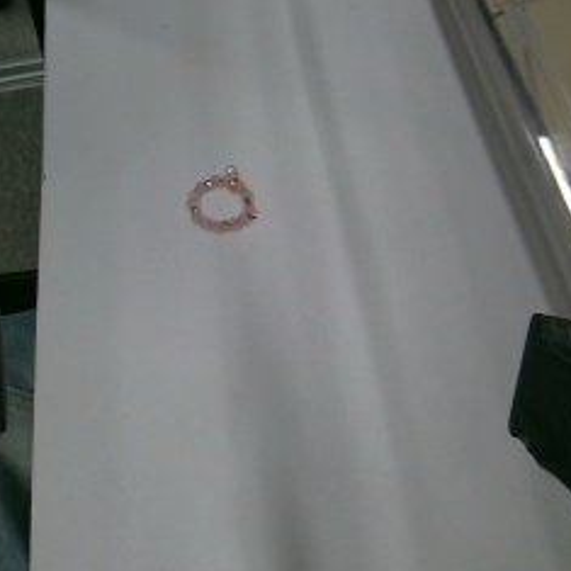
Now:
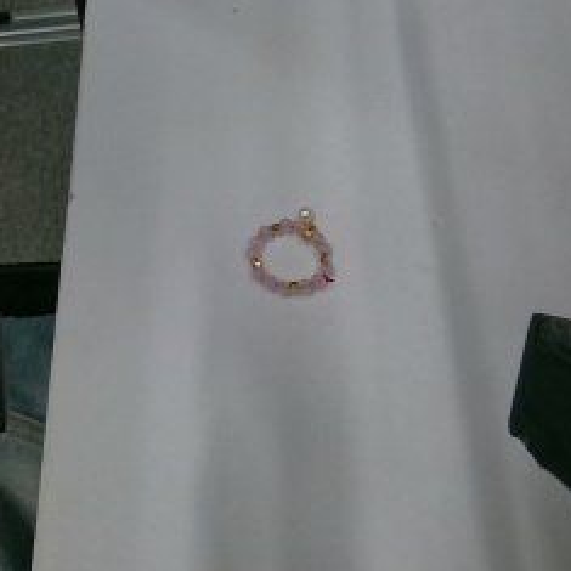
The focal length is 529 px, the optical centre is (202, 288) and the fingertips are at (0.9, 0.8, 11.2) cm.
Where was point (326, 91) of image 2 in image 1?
[241, 79]
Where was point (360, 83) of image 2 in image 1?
[267, 71]
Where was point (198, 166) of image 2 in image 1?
[144, 144]
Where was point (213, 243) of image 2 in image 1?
[160, 199]
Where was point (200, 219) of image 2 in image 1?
[148, 183]
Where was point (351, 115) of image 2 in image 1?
[261, 95]
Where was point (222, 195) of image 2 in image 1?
[164, 163]
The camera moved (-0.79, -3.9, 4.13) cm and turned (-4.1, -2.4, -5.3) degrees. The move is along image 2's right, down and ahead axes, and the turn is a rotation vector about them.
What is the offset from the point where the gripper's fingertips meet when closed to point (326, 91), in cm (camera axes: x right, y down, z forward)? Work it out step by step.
Same point in image 1: (241, 79)
Lens distortion: small
With the camera's turn undone = (241, 79) rotated by (4.1, 2.4, 5.3) degrees = (287, 39)
Parallax in y = 39 - 91 = -52 px
Pixels from centre = 39 - 288 = -249 px
Depth = (focal length · move down - pixels from centre · move ahead) / parallax = (529 · (-3.9) - (-249) · 4.13) / (-52) = (-2063.1 - (-1028.37)) / (-52) = -1034.73 / (-52) = 19.9 cm
Right of the camera = (x - centre x) · depth / focal length = (326 - 202) · 19.9 / 529 = 4.7 cm
Down from the camera = (y - centre y) · depth / focal length = (91 - 288) · 19.9 / 529 = -7.4 cm
Offset = (right, down, depth) - fingertips = (4.7, -7.4, 19.9) - (0.9, 0.8, 11.2) = (3.8, -8.2, 8.7) cm
Between the fingers? no
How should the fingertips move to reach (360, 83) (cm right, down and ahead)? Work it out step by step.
Same point in image 1: (267, 71)
Lens distortion: small
With the camera's turn undone = (267, 71) rotated by (4.1, 2.4, 5.3) degrees = (315, 32)
Parallax in y = 32 - 83 = -51 px
Pixels from centre = 32 - 288 = -256 px
Depth = (focal length · move down - pixels from centre · move ahead) / parallax = (529 · (-3.9) - (-256) · 4.13) / (-51) = (-2063.1 - (-1057.28)) / (-51) = -1005.82 / (-51) = 19.7 cm
Right of the camera = (x - centre x) · depth / focal length = (360 - 202) · 19.7 / 529 = 5.9 cm
Down from the camera = (y - centre y) · depth / focal length = (83 - 288) · 19.7 / 529 = -7.6 cm
Offset = (right, down, depth) - fingertips = (5.9, -7.6, 19.7) - (0.9, 0.8, 11.2) = (5.0, -8.4, 8.5) cm
Between the fingers? no
